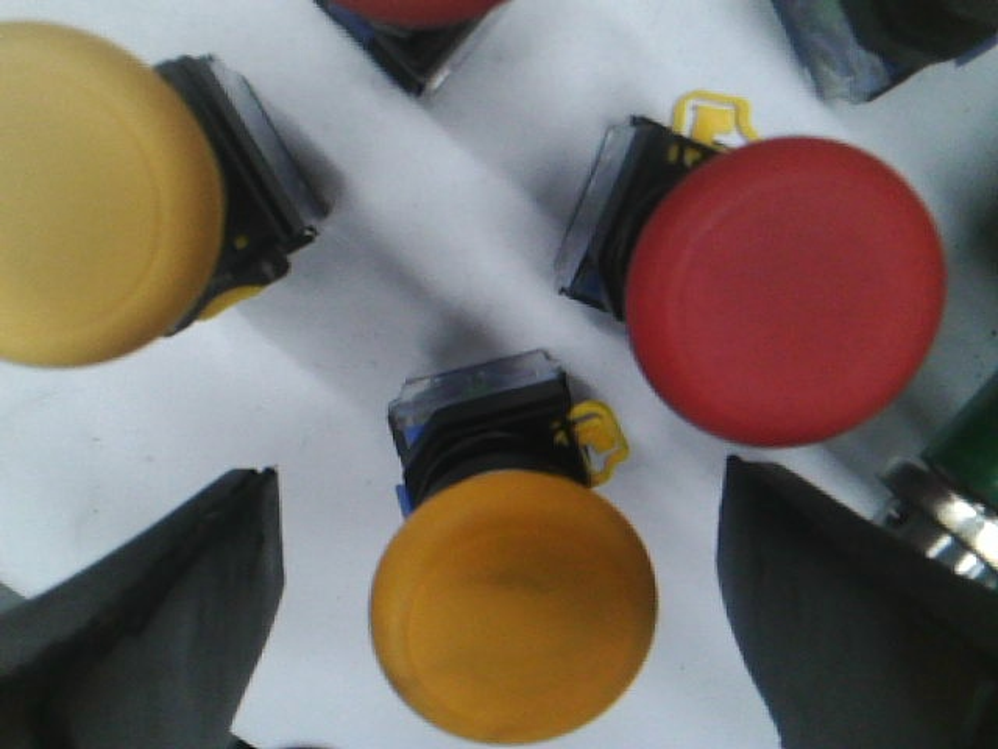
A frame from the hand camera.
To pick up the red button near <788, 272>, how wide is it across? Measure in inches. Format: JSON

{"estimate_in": 1.5}

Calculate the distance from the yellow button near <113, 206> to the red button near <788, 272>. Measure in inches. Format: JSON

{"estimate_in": 3.0}

